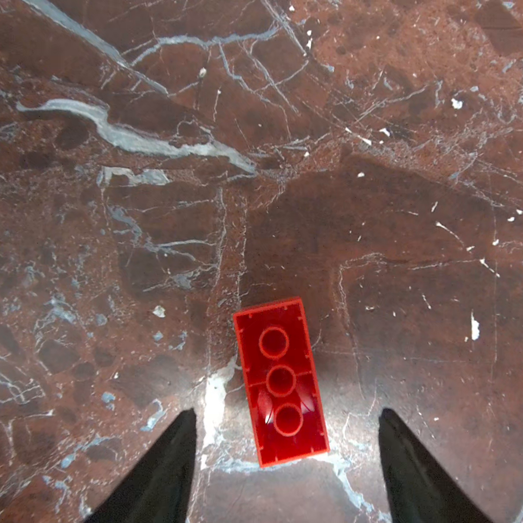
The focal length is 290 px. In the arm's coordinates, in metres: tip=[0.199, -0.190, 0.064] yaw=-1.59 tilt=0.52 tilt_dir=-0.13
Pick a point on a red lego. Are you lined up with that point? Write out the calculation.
Red lego: pixel (271, 327)
Spot straight below the gripper: (281, 385)
Offset right in the image ≈ -0.003 m
Offset up in the image ≈ 0.024 m
Image right, in the arm's axes = (cos(yaw), sin(yaw)) = (cos(-1.59), sin(-1.59)) = (-0.019, -1.000)
Image up, in the arm's axes = (-sin(yaw), cos(yaw)) = (1.000, -0.019)
Move = offset right × image right + offset up × image up = -0.003 × (-0.019, -1.000) + 0.024 × (1.000, -0.019) = (0.024, 0.003) m
Goal = tip + move = (0.199, -0.190) + (0.024, 0.003) = (0.223, -0.187) m
Length of the move = √(0.024² + 0.003²) = 0.024 m
Lined up (within 0.02 m)? 0.024 ≥ 0.02, so no
